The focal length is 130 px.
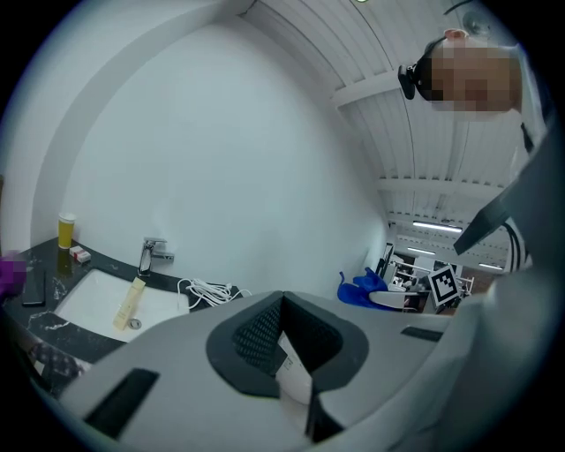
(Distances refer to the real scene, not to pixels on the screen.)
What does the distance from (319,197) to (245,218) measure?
930 mm

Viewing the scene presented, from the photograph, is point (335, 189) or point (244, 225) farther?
point (335, 189)

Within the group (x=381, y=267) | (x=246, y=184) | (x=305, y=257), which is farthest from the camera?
(x=381, y=267)

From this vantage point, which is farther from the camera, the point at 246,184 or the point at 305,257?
the point at 305,257

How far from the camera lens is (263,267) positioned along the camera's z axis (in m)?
1.19

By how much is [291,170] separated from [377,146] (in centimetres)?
236.0

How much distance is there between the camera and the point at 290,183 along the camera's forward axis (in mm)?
1235

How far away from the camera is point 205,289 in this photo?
709 mm

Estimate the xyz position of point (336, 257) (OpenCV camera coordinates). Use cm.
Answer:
(87.7, 52.0, 209.9)

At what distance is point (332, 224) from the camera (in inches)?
72.07

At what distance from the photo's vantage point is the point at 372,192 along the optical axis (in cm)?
284.5

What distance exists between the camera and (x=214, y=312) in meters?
0.07

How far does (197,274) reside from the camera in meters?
0.84

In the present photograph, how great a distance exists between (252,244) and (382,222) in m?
4.69

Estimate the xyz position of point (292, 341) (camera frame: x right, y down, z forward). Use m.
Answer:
(0.007, 0.095, 0.089)

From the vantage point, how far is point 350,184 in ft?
6.60

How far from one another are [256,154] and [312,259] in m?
1.33
